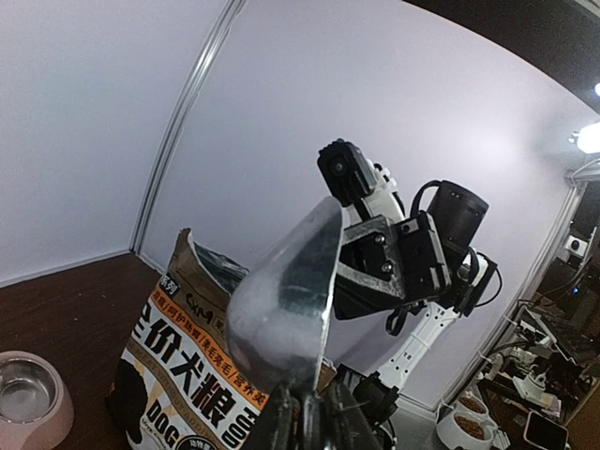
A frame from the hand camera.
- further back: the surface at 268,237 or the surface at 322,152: The surface at 268,237
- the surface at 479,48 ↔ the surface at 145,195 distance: 99.4 cm
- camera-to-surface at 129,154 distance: 71.5 cm
